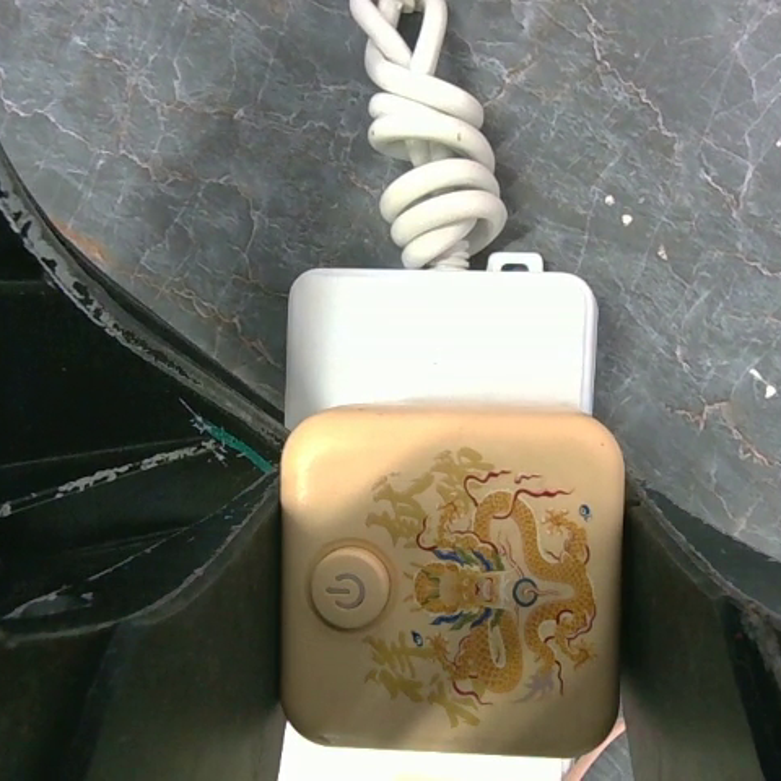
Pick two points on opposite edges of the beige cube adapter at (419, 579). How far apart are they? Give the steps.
True size ≈ 5.4 cm
Opposite edges: (284, 576), (619, 584)
Size in pixels = √((619 − 284)² + (584 − 576)²) = 335 px
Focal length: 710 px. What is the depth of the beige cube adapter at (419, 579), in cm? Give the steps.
Depth = focal length × true size ÷ size in pixels = 710 × 5.4 ÷ 335 = 11.4 cm
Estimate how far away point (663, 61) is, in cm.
19.2
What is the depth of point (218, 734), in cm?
9.2
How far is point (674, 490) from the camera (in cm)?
19.4
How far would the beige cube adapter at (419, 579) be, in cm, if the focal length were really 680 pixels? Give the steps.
Depth = focal length × true size ÷ size in pixels = 680 × 5.4 ÷ 335 = 11.0 cm
